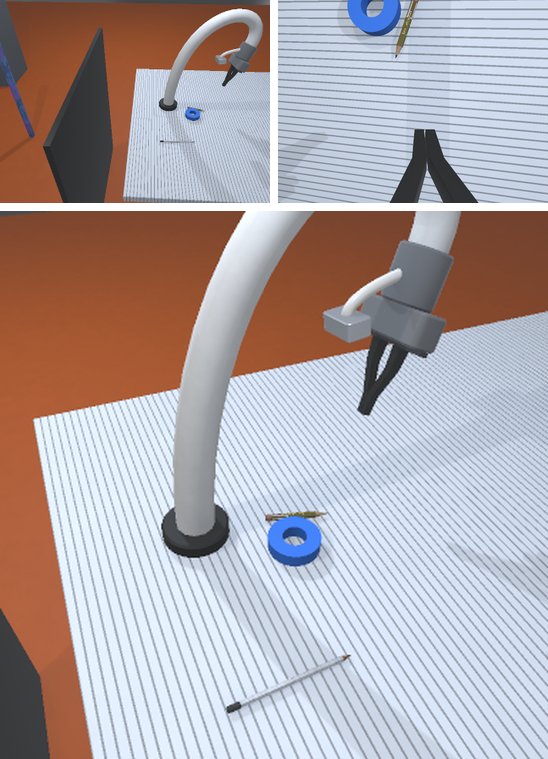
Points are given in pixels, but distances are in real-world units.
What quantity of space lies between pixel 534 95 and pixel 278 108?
390mm

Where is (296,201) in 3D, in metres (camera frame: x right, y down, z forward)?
(-0.204, 0.174, 0.288)

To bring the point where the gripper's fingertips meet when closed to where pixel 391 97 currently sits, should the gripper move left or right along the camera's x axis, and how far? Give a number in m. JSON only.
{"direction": "left", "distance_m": 0.040}

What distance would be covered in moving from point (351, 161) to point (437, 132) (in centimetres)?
14.6

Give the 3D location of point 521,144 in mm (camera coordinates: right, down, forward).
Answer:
(148, 58, 227)

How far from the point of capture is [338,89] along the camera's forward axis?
0.258m

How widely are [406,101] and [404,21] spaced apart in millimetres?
112

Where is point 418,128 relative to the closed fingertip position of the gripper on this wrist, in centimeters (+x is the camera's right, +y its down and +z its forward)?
(0.0, 1.5, 12.4)

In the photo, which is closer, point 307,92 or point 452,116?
point 452,116

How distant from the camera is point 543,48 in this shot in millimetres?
213

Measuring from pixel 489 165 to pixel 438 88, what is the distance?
0.434ft

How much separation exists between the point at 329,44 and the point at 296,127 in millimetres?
148

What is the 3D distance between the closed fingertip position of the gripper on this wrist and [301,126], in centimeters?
24.6

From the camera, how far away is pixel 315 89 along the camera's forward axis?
0.264 m

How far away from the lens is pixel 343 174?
270mm

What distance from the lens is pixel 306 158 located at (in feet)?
0.911

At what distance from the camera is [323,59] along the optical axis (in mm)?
257

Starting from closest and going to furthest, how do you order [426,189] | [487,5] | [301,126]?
[487,5], [426,189], [301,126]

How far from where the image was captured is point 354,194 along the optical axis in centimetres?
27.1

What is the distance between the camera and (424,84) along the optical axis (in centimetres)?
23.8

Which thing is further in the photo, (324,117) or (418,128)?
(324,117)

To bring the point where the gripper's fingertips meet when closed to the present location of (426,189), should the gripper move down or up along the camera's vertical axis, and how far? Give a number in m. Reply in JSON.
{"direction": "down", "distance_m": 0.109}

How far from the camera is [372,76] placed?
0.815 feet

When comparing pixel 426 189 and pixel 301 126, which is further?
pixel 301 126

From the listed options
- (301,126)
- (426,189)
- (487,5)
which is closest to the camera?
(487,5)

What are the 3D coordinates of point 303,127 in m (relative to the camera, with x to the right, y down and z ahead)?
(-0.181, 0.043, 0.273)

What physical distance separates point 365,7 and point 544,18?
237 millimetres
